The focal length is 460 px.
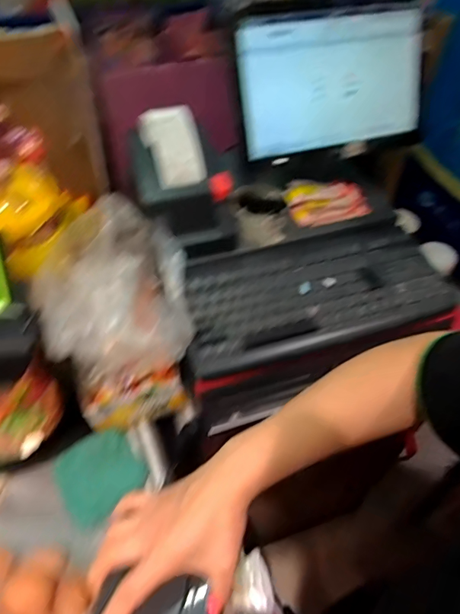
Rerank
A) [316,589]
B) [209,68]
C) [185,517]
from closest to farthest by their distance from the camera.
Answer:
[185,517] → [209,68] → [316,589]

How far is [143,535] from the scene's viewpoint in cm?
39.1

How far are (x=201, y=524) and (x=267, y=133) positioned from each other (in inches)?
24.77

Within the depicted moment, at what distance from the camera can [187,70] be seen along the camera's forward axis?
2.554 ft

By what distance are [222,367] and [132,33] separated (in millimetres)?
593

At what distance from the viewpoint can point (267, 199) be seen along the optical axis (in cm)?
66.0

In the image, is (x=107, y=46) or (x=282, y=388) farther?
(x=107, y=46)

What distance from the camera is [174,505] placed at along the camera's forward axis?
0.398 meters

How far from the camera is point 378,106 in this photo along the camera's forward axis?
0.648 m

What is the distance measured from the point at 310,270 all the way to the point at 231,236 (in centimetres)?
12.2

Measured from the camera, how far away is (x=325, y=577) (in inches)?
49.52

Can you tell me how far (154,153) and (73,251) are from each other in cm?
17.7

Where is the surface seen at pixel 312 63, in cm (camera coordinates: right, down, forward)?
(11.2, -33.0, 62.1)

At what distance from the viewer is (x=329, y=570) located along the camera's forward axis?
126.4cm

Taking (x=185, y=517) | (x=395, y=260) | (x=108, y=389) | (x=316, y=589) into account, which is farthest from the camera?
(x=316, y=589)

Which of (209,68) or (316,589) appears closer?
(209,68)

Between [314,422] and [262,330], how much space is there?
0.694 ft

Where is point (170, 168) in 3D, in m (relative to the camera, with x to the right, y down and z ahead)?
(-0.080, -0.187, 0.618)

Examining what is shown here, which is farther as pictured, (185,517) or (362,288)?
(362,288)

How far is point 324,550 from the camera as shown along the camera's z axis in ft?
4.196

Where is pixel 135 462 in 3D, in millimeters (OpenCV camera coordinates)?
(-122, 202, 596)

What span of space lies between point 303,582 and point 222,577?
104.9 centimetres

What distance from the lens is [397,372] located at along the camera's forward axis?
0.419 meters
